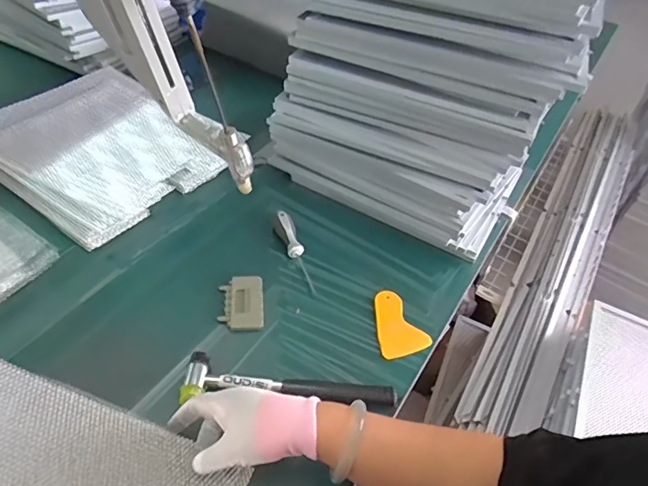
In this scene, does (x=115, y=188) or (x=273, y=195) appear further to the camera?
(x=273, y=195)

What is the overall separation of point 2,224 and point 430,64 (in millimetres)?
580

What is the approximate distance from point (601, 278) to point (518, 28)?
49.76 inches

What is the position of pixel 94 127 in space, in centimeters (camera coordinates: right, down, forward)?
(-37.8, -19.1, 79.8)

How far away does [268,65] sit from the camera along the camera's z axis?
1112mm

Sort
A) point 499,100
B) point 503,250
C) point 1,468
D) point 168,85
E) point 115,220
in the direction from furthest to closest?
point 503,250 → point 115,220 → point 499,100 → point 1,468 → point 168,85

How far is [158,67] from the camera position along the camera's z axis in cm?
31.7

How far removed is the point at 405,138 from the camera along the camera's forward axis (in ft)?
2.169

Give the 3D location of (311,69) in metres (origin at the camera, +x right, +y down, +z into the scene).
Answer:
(-0.018, -0.238, 0.663)

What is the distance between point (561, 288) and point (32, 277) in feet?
2.896

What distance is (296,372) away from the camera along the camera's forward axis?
1135mm

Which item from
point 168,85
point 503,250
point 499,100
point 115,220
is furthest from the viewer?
point 503,250

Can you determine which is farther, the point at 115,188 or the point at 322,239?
the point at 322,239

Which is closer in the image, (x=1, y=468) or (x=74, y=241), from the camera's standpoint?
(x=1, y=468)

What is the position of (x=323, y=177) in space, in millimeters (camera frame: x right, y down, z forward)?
(-1, -108, 788)

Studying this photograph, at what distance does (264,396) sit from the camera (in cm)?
47.7

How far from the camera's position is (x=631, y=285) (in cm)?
150.5

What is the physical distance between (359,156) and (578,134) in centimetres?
87.6

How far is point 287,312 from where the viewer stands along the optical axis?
103.5cm

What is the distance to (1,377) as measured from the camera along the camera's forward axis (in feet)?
1.656

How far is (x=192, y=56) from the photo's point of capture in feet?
3.755

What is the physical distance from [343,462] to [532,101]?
1.469 ft

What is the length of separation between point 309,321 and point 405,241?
33.6 cm
